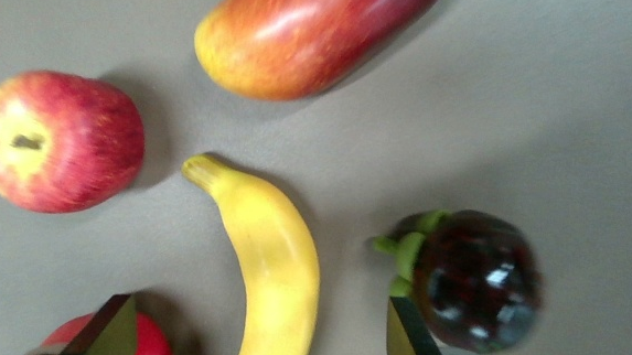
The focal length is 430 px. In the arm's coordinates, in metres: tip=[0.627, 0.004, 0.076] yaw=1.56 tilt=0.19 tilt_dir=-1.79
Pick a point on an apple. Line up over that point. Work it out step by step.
Apple: pixel (57, 137)
Where the gripper would land: (283, 280)
Gap right in the picture ~ -0.095 m
Gap up in the picture ~ 0.072 m
Picture right, in the arm's axes = (cos(yaw), sin(yaw)) = (cos(1.56), sin(1.56)) = (0.011, 1.000)
Picture up, in the arm's axes = (-sin(yaw), cos(yaw)) = (-1.000, 0.011)
Move = gap right * picture right + gap up * picture up = -0.095 * (0.011, 1.000) + 0.072 * (-1.000, 0.011) = (-0.073, -0.094) m
Target = tip + move = (0.627, 0.004) + (-0.073, -0.094) = (0.554, -0.090) m
Length of the move = sqrt((-0.073)**2 + (-0.094)**2) = 0.119 m
Already lined up (within 0.02 m)? 0.119 >= 0.02, so no
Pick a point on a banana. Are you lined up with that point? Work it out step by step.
Banana: pixel (266, 227)
Where the gripper would land: (283, 280)
Gap right in the picture ~ -0.009 m
Gap up in the picture ~ 0.025 m
Picture right, in the arm's axes = (cos(yaw), sin(yaw)) = (cos(1.56), sin(1.56)) = (0.011, 1.000)
Picture up, in the arm's axes = (-sin(yaw), cos(yaw)) = (-1.000, 0.011)
Move = gap right * picture right + gap up * picture up = -0.009 * (0.011, 1.000) + 0.025 * (-1.000, 0.011) = (-0.025, -0.009) m
Target = tip + move = (0.627, 0.004) + (-0.025, -0.009) = (0.602, -0.005) m
Length of the move = sqrt((-0.025)**2 + (-0.009)**2) = 0.027 m
Lined up (within 0.02 m)? 0.027 >= 0.02, so no
